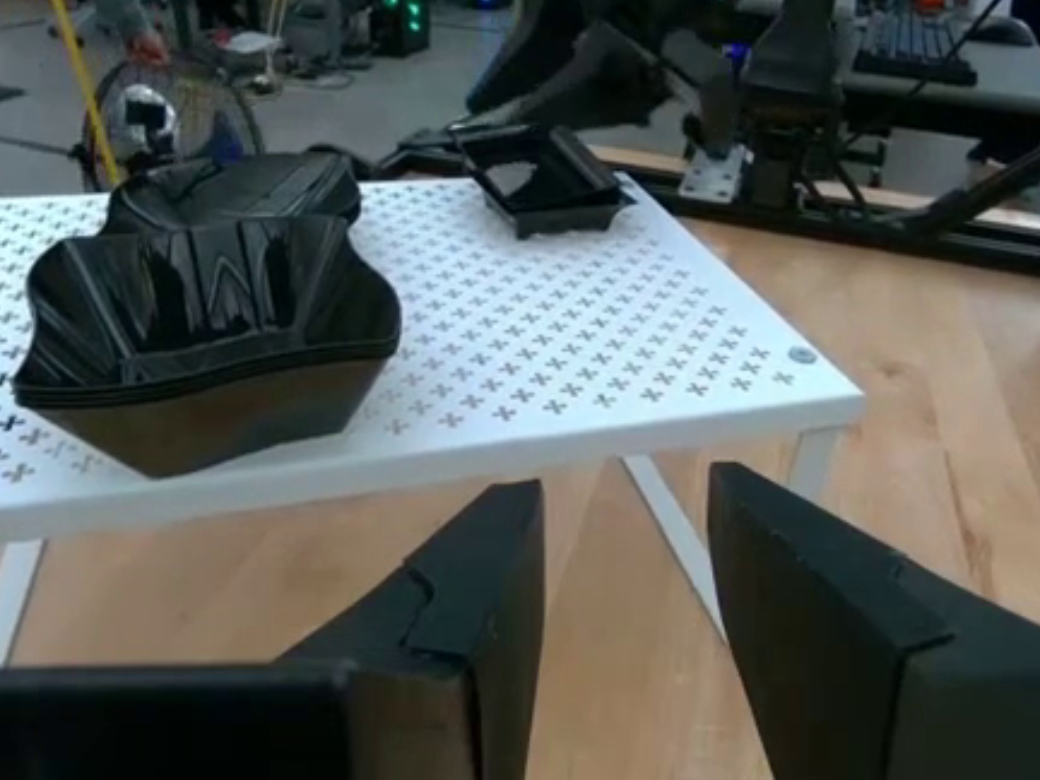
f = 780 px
The true width of the wavy plate is 8.6 cm.
